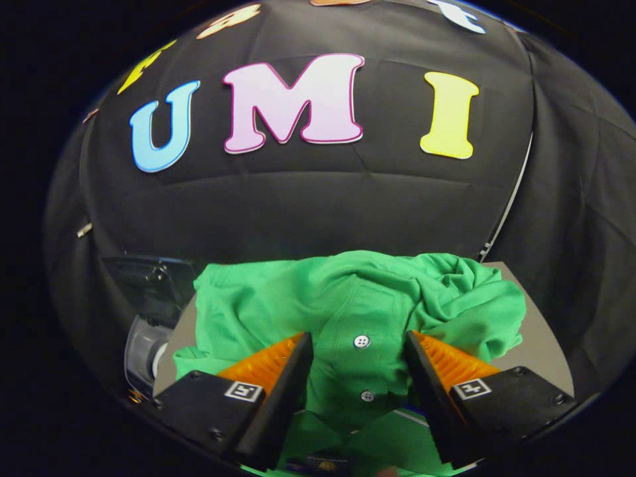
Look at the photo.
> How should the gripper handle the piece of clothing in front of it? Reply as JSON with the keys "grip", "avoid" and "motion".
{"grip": "pinch a fold of the fabric gently", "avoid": "pulling on the buttons", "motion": "lift slowly so the cloth doesn't snag"}
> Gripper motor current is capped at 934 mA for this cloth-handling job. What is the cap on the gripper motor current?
The gripper motor current is capped at 934 mA.
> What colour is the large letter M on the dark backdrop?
The letter M is pale pink or lilac with a darker pink edge.
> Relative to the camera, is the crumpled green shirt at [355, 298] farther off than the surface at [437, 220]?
no
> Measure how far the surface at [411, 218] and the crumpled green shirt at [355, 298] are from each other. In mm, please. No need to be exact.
501 millimeters
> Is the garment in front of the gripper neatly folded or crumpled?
Crumpled
